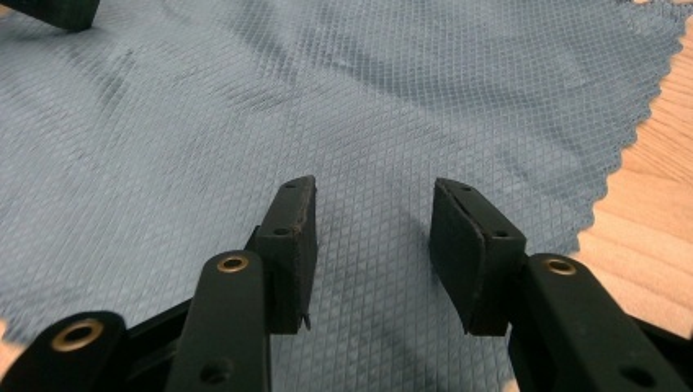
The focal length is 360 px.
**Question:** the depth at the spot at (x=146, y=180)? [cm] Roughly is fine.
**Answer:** 12 centimetres.

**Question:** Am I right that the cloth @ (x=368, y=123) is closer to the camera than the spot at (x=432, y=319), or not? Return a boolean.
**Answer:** False

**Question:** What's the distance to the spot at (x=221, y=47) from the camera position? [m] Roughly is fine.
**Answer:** 0.15 metres.

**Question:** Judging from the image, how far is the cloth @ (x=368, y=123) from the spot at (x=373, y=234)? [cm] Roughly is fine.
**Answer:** 4 centimetres.

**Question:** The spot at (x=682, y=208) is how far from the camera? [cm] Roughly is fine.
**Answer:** 12 centimetres.

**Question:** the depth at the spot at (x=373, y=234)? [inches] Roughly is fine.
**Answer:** 4 inches.

